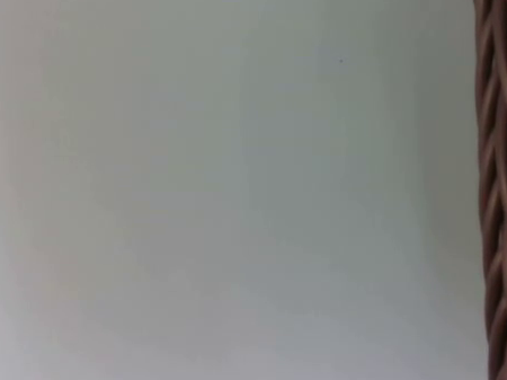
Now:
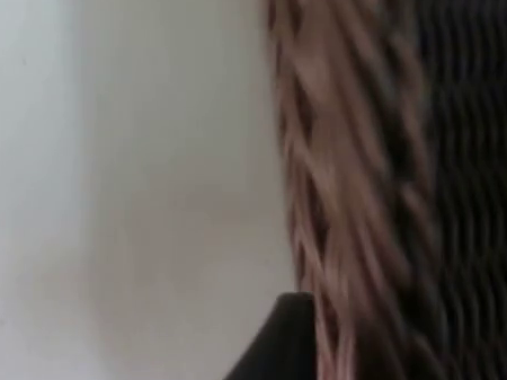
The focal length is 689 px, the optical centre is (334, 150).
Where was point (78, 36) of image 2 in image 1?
out of view
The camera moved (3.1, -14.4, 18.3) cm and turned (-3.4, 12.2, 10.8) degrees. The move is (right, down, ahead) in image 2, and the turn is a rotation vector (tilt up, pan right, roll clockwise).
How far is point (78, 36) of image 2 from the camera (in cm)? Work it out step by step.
Match in image 1: out of view, so can't triangulate
Depth ≈ 15.0 cm
